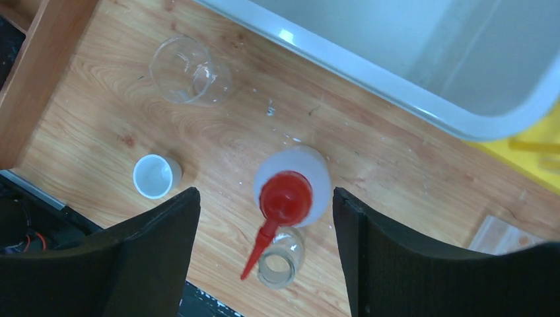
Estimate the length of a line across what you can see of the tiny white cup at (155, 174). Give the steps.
Physical size ~ 4.6 cm
Endpoints: (140, 159), (170, 189)
Size in the image = sqrt((170 - 140)**2 + (189 - 159)**2) = 42 px
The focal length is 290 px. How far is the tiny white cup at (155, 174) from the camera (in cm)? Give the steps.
Depth = focal length * physical size / size in the image = 290 * 4.6 / 42 = 31.8 cm
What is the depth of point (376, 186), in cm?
29.6
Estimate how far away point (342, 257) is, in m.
0.127
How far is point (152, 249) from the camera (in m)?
0.092
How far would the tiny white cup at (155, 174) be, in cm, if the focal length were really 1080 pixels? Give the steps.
Depth = focal length * physical size / size in the image = 1080 * 4.6 / 42 = 118.3 cm
